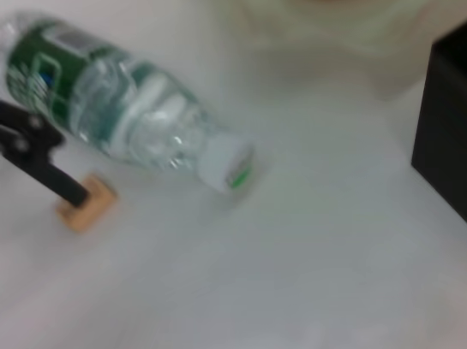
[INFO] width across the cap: 0.028 m
